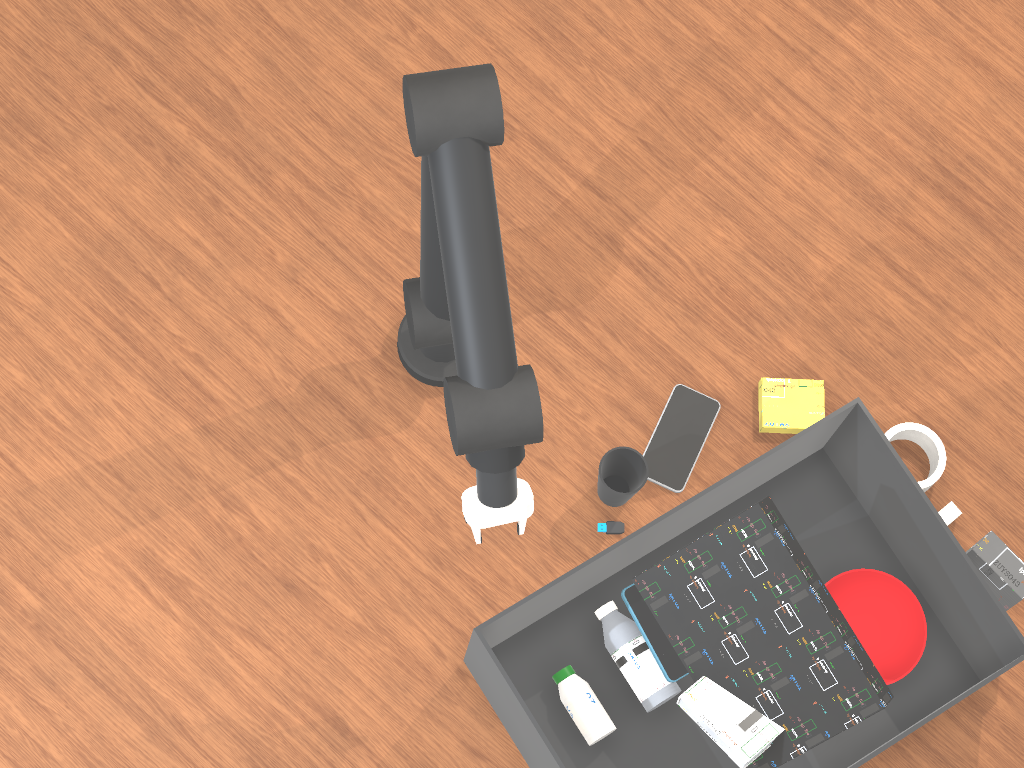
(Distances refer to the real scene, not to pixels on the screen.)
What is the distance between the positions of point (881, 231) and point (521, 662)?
2.740 ft

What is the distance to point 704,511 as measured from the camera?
9.819 feet

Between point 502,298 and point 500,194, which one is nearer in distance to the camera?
point 502,298

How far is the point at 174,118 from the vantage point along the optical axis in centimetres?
318.9

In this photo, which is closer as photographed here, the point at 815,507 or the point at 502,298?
the point at 502,298

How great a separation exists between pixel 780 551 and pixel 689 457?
1.064ft

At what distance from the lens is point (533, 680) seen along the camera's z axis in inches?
117.23

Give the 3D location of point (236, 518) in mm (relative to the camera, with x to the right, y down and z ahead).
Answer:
(-378, 184, 3016)

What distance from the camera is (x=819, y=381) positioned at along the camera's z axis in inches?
122.63

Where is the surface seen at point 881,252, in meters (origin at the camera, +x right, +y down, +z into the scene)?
(0.539, -0.192, 3.212)

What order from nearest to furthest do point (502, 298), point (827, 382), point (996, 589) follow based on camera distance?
point (502, 298), point (996, 589), point (827, 382)

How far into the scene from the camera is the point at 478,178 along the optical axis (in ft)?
8.366

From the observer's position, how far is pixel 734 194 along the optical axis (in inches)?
126.84

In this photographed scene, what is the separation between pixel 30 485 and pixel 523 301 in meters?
0.735

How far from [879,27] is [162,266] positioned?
1133 millimetres

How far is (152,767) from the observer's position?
9.532 ft

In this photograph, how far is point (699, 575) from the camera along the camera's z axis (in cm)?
283.7
